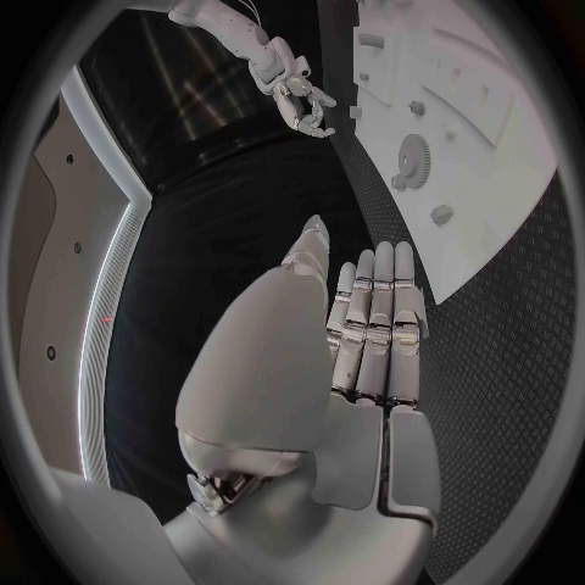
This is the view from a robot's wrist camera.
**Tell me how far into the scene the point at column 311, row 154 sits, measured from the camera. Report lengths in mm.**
Approximately 1118 mm

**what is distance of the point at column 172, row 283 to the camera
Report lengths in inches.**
Approximately 35 in

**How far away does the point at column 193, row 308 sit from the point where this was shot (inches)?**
Approximately 33 in

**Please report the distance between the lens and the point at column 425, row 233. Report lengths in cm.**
Approximately 19 cm

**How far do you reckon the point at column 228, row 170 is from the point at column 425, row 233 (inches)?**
Approximately 58 in

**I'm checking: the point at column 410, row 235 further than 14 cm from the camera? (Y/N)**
Y

